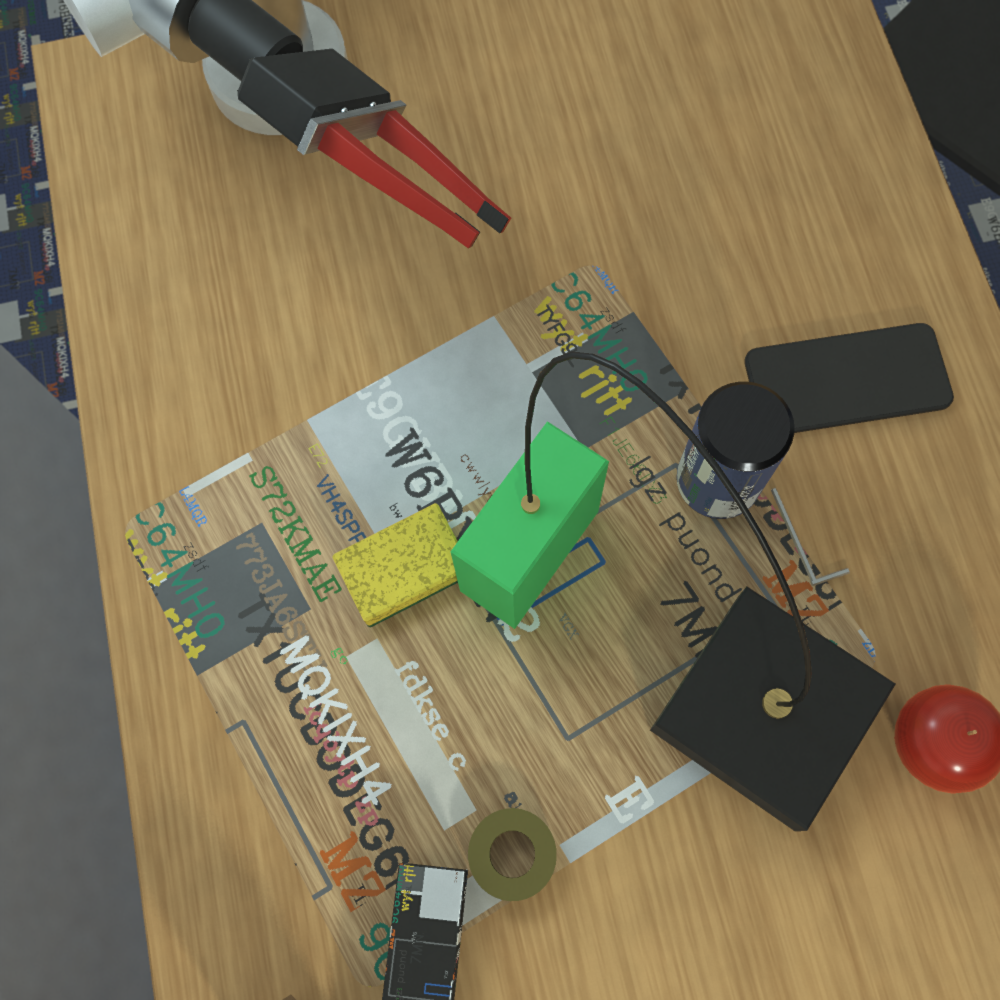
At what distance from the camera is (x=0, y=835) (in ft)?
3.859

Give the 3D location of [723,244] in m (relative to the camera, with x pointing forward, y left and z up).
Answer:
(0.941, -0.189, 0.216)

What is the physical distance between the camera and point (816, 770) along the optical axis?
770 mm

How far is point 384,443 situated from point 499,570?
0.205 meters

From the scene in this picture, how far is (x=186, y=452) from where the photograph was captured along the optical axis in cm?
89.5

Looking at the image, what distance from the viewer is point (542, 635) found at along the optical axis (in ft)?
2.768

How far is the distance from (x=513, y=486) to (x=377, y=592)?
0.149 metres

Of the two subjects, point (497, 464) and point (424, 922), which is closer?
point (424, 922)

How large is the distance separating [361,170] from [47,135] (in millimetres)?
467

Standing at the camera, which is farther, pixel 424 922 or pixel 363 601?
pixel 363 601

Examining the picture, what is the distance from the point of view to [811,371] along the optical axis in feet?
2.938

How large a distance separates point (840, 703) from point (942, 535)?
0.566ft

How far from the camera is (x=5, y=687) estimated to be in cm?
127.2

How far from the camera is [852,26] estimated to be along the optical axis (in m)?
1.005

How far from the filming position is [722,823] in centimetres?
80.0

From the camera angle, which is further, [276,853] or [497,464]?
[497,464]

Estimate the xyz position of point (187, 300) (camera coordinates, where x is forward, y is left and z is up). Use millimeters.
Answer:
(936, 262, 167)
